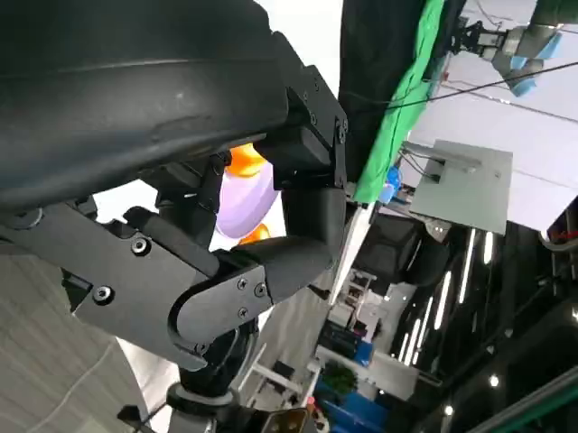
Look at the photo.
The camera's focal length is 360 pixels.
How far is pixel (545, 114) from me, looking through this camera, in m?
1.95
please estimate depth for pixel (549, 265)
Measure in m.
4.40
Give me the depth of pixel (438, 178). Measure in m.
1.55
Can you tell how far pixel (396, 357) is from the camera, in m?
6.34
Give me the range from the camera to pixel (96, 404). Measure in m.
1.56
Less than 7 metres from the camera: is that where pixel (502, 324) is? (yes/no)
yes
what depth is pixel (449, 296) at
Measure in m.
6.22
